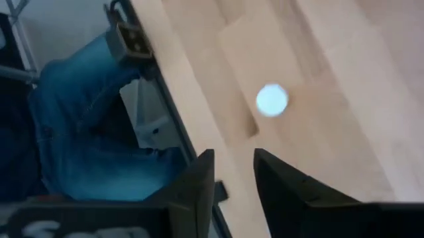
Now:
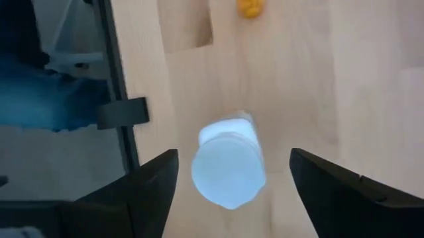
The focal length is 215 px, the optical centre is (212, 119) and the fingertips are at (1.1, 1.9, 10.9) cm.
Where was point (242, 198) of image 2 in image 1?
out of view
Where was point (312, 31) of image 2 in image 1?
[334, 107]
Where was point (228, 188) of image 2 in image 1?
out of view
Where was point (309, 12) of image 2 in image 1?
[326, 94]
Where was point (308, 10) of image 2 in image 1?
[325, 94]
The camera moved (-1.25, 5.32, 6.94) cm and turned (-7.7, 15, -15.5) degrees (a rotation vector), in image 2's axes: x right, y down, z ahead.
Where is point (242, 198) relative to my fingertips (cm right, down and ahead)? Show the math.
In image 1: out of view, so can't triangulate
Estimated depth ~ 11.3 cm
Right of the camera = (x - centre x) * depth / focal length = (242 - 212) * 11.3 / 215 = 1.6 cm
Down from the camera = (y - centre y) * depth / focal length = (198 - 119) * 11.3 / 215 = 4.2 cm
From the fingertips = (right, down, depth) - fingertips = (1.6, 4.2, 11.3) - (1.1, 1.9, 10.9) = (0.5, 2.3, 0.4) cm
Would the fingertips close on that exact spot? no
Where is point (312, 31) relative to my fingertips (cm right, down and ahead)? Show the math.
In image 1: (334, 107)
Lens distortion: small
Corrected for the turn = (334, 107) rotated by (7.7, -15, 15.5) degrees = (272, 104)
Disparity in y = 104 - 31 = 73 px
Pixels from centre = 104 - 119 = -15 px
Depth = (focal length * move down - pixels from centre * move ahead) / disparity = (215 * 5.32 - (-15) * 6.94) / 73 = (1143.8 - (-104.1)) / 73 = 1247.9 / 73 = 17.1 cm
Right of the camera ~ 8.0 cm
Down from the camera ~ -7.1 cm
From the fingertips = (right, down, depth) - fingertips = (8.0, -7.1, 17.1) - (1.1, 1.9, 10.9) = (6.9, -9.0, 6.2) cm
Would the fingertips close on that exact spot? no
